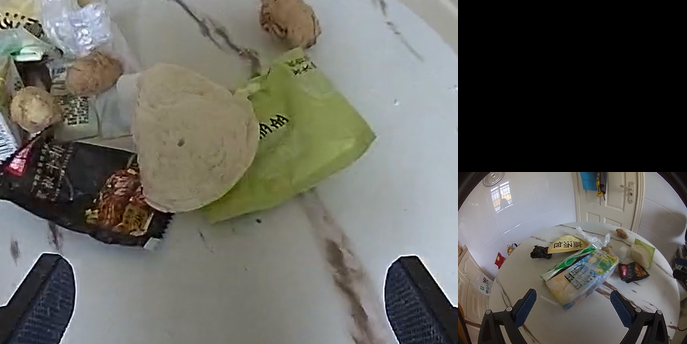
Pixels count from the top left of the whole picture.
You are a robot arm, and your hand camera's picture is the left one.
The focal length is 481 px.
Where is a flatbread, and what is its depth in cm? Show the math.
Position in the image: (193, 142)
Edges: (176, 64), (211, 202)
Size in the image = sqrt((211 - 176)**2 + (202 - 64)**2) = 142 px
Physical size ~ 6.1 cm
Distance = focal length * physical size / size in the image = 481 * 6.1 / 142 = 20.7 cm
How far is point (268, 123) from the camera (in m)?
0.216
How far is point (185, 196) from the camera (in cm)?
19.1
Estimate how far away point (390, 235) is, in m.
0.188
